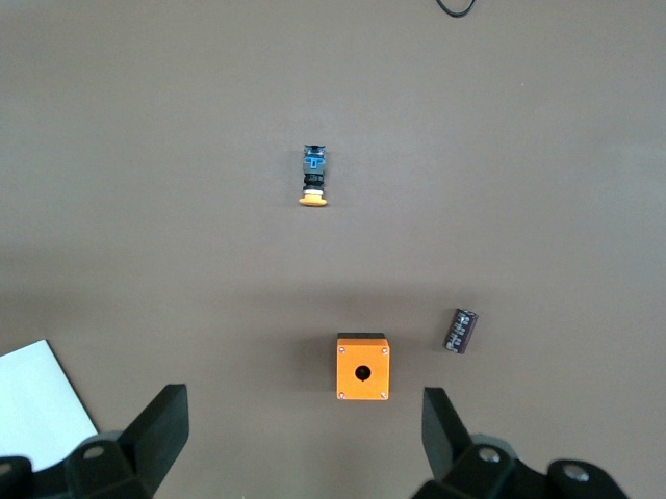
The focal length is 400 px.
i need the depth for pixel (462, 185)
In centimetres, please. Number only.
58.9
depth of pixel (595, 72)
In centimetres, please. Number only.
57.0
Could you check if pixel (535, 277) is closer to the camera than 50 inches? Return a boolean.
True
